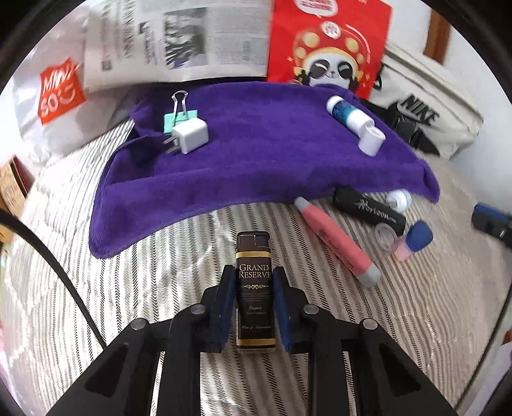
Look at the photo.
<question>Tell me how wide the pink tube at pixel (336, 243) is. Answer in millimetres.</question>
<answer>17 millimetres</answer>
